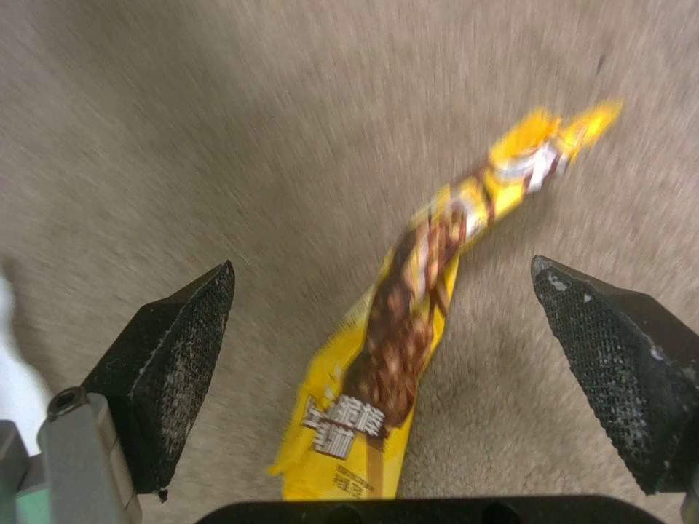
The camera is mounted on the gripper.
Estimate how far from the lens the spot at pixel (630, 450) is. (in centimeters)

About 8.1 cm

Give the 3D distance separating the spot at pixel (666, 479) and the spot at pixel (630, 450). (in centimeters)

About 0.8 cm

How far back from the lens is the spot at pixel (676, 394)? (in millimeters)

About 70 mm

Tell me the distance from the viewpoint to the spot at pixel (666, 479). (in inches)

About 2.9 in

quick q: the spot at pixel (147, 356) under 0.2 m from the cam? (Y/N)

Y

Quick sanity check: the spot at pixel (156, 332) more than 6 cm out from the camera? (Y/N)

Y

